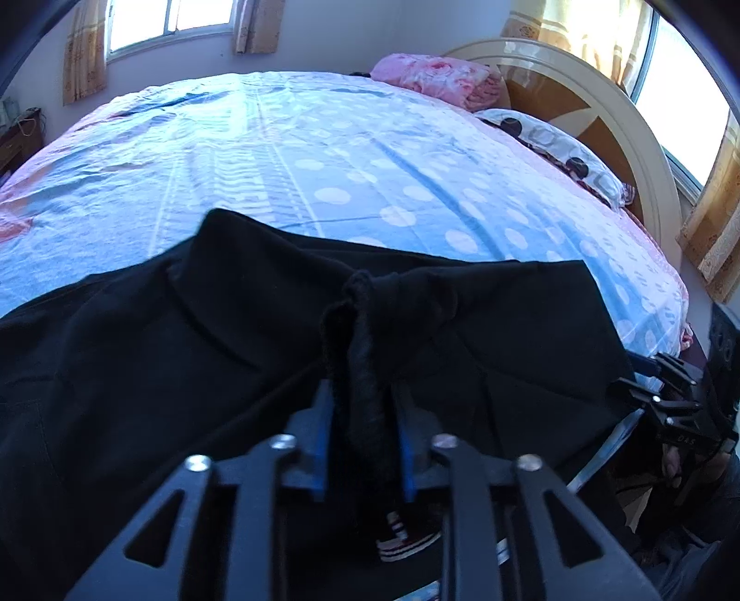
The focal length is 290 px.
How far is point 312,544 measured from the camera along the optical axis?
0.086 m

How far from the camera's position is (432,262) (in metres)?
0.192

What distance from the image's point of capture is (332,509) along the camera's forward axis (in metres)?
0.095

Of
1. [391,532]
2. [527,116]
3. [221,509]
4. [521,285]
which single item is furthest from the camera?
[527,116]

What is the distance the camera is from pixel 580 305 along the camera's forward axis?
0.642 feet

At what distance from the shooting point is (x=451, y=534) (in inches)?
1.79

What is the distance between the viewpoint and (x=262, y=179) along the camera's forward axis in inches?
9.10

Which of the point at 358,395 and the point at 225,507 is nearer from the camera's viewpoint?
the point at 225,507

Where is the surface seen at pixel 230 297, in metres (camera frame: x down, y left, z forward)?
(-0.009, 0.065, 0.130)

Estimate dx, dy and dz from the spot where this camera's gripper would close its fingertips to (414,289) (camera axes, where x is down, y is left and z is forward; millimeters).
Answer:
(-48, -26, 3)

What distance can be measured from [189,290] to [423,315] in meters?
0.119

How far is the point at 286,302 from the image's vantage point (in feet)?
0.450

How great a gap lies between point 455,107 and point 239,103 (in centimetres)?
81.9

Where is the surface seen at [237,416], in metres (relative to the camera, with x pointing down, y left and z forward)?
(0.042, 0.052, 0.105)

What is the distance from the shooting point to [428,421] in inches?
3.50

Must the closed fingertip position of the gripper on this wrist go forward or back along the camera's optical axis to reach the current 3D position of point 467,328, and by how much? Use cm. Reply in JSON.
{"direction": "forward", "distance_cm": 2.7}

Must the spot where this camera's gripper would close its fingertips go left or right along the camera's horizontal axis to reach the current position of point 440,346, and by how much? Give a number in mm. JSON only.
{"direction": "right", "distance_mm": 43}

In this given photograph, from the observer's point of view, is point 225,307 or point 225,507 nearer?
point 225,507

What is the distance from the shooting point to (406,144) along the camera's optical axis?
1.186 feet

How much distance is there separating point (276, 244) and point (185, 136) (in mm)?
324

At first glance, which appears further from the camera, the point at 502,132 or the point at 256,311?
the point at 502,132

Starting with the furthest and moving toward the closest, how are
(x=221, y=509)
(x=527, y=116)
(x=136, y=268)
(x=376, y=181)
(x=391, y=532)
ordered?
(x=527, y=116), (x=376, y=181), (x=136, y=268), (x=391, y=532), (x=221, y=509)

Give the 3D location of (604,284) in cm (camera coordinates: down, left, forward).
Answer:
(-3.8, -29.3, 24.7)

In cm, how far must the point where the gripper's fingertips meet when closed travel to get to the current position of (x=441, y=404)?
4.1

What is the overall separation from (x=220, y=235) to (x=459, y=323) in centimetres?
14.3

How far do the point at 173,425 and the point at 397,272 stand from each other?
0.503 feet

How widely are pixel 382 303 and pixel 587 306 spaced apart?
210 millimetres
